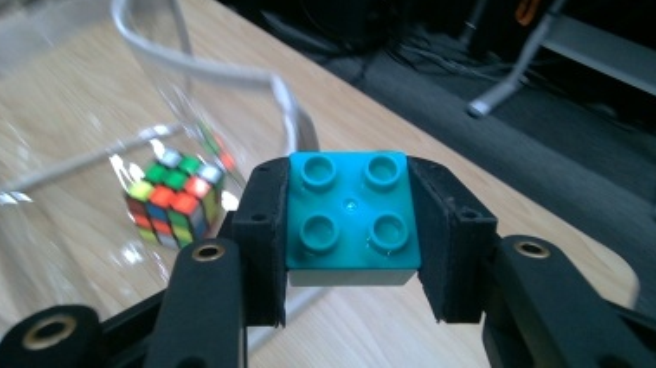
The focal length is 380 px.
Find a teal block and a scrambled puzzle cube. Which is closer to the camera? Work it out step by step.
Teal block: at (350, 222), depth ≈ 9.2 cm
Scrambled puzzle cube: at (172, 199), depth ≈ 28.4 cm
Comparison: 9.2 < 28.4
Closer: teal block
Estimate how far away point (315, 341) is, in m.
0.284
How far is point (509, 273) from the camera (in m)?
0.063
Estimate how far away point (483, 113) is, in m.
1.697
